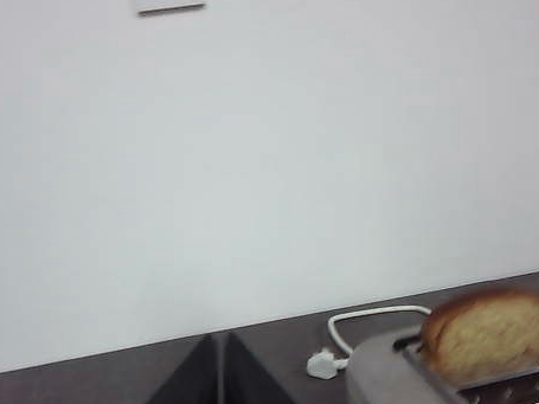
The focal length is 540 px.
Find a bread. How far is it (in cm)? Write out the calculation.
Pixel: (485, 334)
Edge pixels: (475, 293), (496, 375)
Span in the image = √((496 − 475)² + (375 − 293)²) = 85 px
True span ≈ 6.1 cm
Distance from the camera = focal length × true span ÷ span in the image = 540 × 6.1 ÷ 85 = 38.8 cm
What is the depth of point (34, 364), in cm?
80.9
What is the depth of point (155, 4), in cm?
72.4
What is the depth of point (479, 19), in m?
0.788
